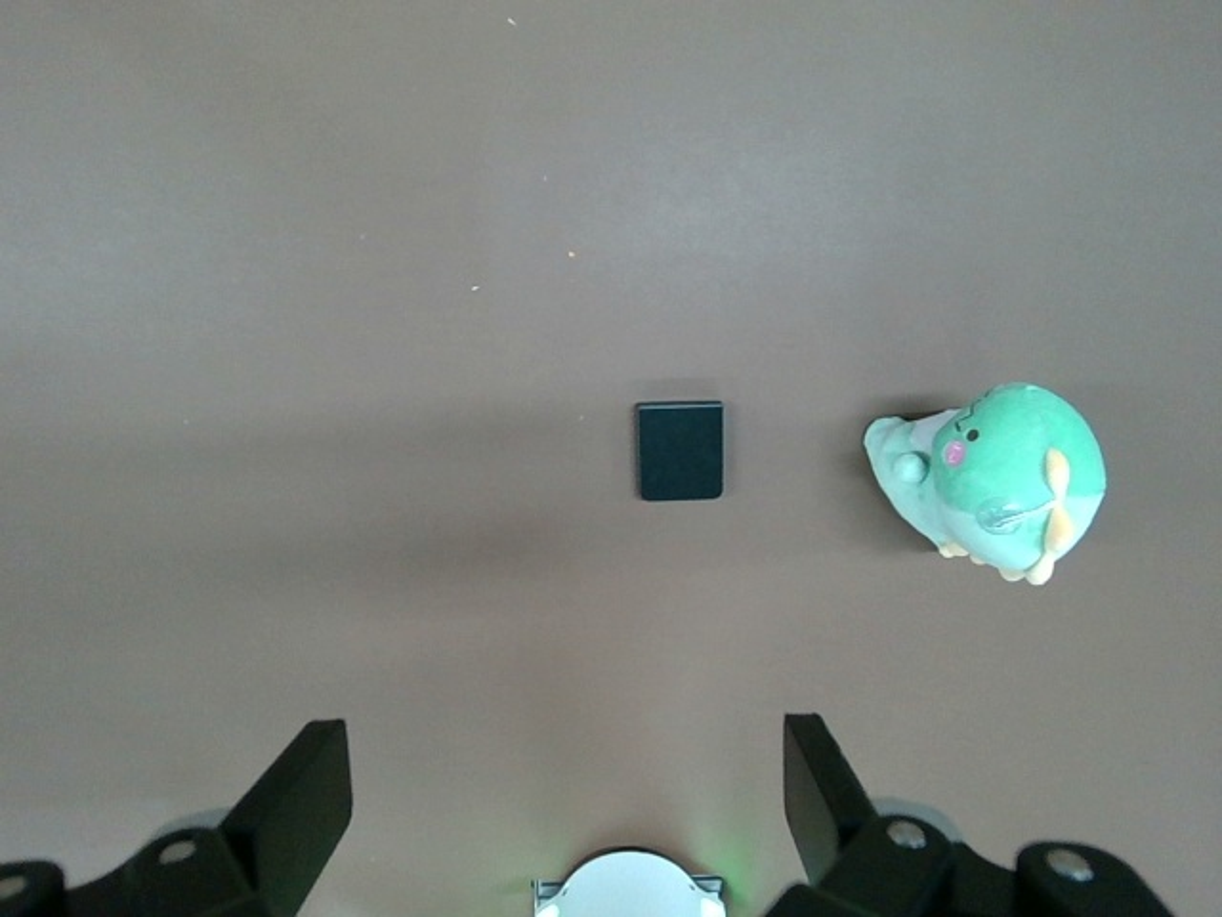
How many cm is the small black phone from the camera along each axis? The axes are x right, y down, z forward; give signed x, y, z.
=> 5.3, -1.1, 62.2
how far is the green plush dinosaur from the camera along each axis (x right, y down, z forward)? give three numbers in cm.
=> 24.0, 1.2, 46.8
